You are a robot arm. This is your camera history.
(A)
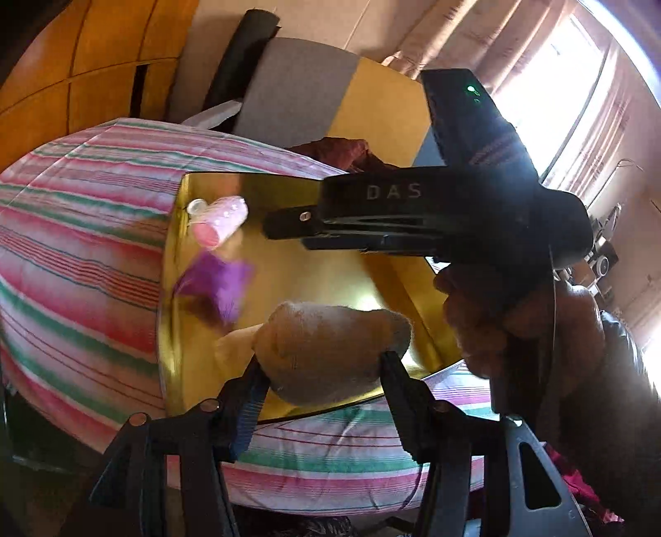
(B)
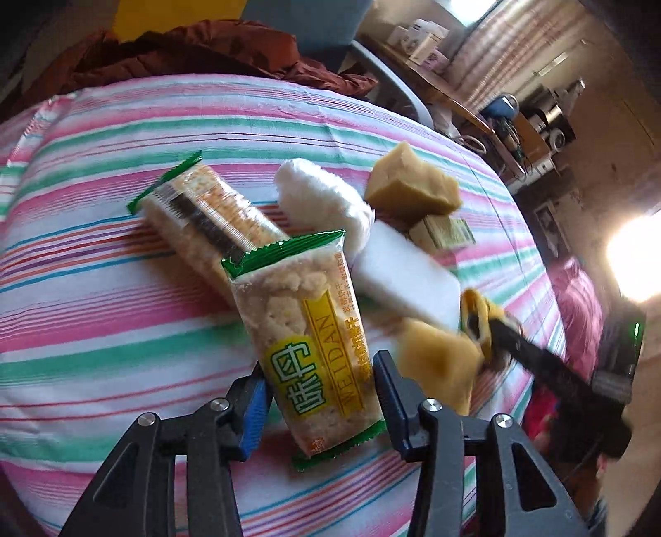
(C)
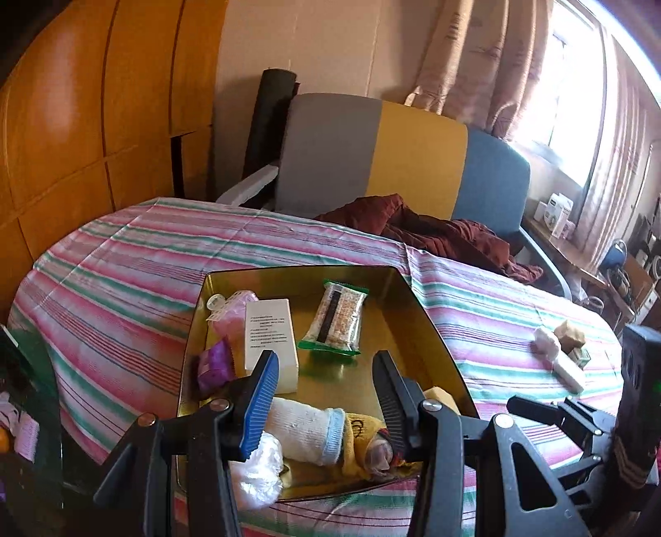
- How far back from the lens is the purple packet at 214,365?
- 0.225 meters
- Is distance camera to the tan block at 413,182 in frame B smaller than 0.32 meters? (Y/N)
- Y
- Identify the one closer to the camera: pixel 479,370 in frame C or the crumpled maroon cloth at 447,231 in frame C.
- pixel 479,370 in frame C
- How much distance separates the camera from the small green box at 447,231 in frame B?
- 0.206 meters
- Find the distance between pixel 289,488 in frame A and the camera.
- 0.142 meters
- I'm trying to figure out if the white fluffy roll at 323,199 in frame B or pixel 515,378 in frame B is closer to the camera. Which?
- the white fluffy roll at 323,199 in frame B
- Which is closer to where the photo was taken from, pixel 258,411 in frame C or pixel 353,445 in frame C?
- pixel 258,411 in frame C
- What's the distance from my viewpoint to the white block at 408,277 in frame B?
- 0.180 meters
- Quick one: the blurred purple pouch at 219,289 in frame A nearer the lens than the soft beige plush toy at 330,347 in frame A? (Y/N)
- N
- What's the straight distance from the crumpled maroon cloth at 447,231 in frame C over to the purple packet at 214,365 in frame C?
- 0.633 meters
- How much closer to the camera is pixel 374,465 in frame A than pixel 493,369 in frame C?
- 0.134 meters
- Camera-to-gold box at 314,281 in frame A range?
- 0.278 meters
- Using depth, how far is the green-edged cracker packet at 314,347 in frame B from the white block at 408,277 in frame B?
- 0.110 meters
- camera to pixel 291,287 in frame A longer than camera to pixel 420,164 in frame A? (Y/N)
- N
